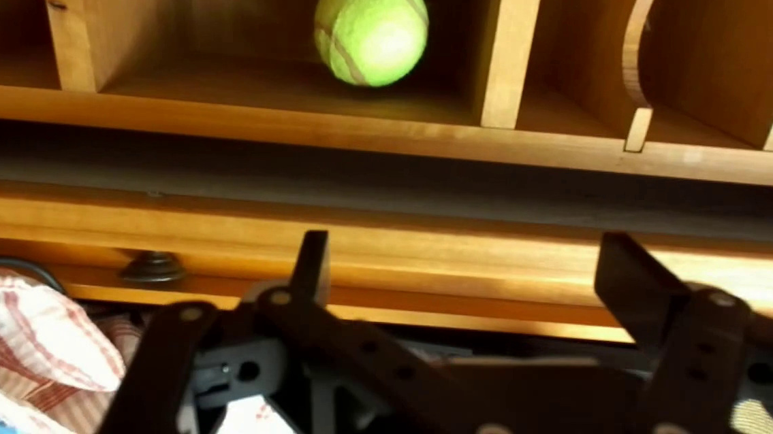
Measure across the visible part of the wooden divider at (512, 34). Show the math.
Actual span: about 1.8 cm
Edges: (495, 31), (533, 38)
Apparent span = sqrt((533 - 495)^2 + (38 - 31)^2) = 39 px
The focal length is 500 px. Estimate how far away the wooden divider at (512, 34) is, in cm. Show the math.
Distance = focal length * actual span / apparent span = 500 * 1.8 / 39 = 23.1 cm
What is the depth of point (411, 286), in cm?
25.9
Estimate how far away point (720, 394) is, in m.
0.08
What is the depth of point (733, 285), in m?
0.22
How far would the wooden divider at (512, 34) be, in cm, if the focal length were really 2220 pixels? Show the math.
Distance = focal length * actual span / apparent span = 2220 * 1.8 / 39 = 102.5 cm
